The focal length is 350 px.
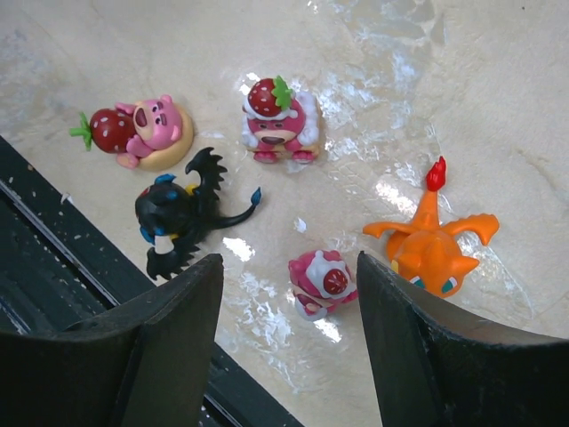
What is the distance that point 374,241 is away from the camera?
0.794ft

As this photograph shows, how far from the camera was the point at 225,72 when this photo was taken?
0.900 feet

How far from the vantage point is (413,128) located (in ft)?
0.793

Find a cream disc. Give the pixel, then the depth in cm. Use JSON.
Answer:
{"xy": [169, 157], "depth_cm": 26.3}

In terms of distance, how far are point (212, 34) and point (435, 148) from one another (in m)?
0.195

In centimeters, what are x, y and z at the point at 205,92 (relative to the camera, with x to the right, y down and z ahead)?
(-6.8, -10.0, 27.6)

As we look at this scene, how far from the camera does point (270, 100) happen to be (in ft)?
0.625

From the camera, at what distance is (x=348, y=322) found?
0.790ft

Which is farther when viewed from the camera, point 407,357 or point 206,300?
point 206,300

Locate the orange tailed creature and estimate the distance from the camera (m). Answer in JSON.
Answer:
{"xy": [436, 245], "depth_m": 0.179}

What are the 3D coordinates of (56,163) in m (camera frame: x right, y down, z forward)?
(-0.204, -0.048, 0.300)

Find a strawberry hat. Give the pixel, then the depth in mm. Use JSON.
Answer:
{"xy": [264, 97], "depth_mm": 191}

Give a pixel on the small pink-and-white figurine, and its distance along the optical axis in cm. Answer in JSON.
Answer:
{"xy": [322, 282], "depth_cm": 18.5}

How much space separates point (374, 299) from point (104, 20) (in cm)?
33.3

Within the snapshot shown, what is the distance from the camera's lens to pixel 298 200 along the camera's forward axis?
254mm

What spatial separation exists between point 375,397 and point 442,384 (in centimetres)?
19.4

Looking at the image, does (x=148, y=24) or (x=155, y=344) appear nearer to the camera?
(x=155, y=344)

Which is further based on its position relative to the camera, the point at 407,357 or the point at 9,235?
the point at 9,235

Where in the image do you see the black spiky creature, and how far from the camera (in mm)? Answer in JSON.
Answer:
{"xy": [178, 218], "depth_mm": 224}

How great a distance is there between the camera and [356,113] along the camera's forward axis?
0.251 meters

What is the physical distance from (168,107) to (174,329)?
201 mm

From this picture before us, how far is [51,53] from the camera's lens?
0.310 m
